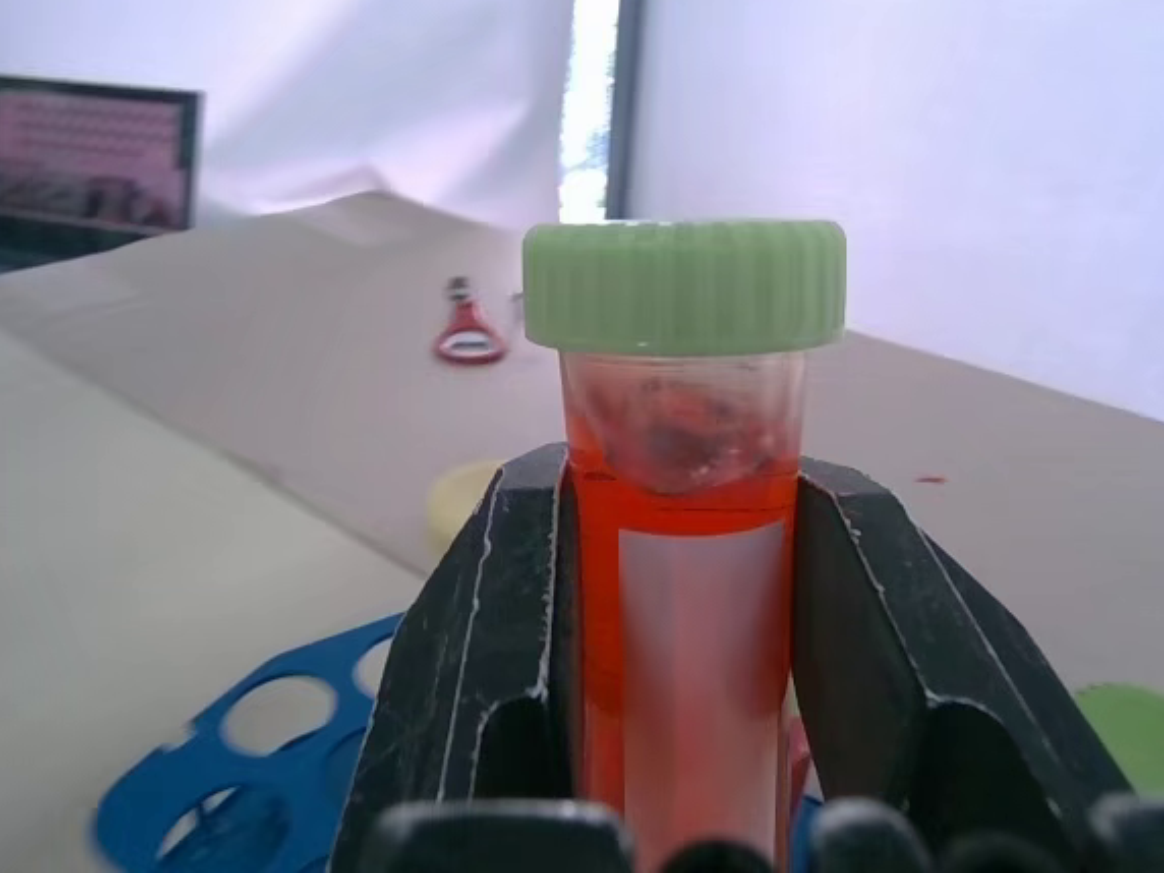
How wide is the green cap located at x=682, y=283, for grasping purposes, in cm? approx. 1.2 centimeters
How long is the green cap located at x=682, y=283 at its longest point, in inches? approx. 1.2 inches
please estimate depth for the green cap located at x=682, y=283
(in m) approx. 0.073 meters
